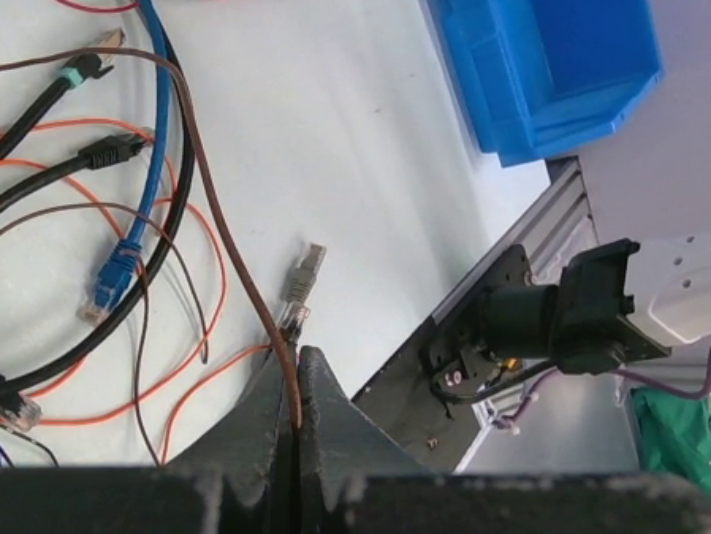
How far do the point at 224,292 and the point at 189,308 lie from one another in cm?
2.4

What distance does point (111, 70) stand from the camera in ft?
0.994

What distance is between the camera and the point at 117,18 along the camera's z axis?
30.8 centimetres

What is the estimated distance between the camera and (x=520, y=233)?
2.105 feet

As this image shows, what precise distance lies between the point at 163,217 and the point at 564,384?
20.60 inches

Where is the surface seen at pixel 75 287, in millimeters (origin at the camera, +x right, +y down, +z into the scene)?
(-131, 10, 279)

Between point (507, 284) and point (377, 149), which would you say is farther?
point (507, 284)

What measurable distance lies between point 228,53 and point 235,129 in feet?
0.149

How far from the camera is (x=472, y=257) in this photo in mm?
567

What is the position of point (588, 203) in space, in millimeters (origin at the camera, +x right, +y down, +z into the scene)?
(287, -78, 794)

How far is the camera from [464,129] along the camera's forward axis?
0.575 m

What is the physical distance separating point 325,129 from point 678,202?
0.500 meters

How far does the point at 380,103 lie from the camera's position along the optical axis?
1.576 ft

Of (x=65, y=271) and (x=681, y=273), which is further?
(x=681, y=273)

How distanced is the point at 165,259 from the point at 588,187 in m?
0.614

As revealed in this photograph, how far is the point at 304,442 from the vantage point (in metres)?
0.087

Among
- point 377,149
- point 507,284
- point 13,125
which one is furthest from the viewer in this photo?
point 507,284

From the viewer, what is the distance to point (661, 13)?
667 mm

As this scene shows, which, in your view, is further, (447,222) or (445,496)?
(447,222)

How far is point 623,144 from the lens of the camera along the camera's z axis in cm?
74.4

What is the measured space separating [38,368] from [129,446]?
6.8 cm

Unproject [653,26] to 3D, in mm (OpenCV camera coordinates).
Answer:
(303, -246, 664)

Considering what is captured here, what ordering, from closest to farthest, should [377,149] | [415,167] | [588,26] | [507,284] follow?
[377,149]
[415,167]
[507,284]
[588,26]
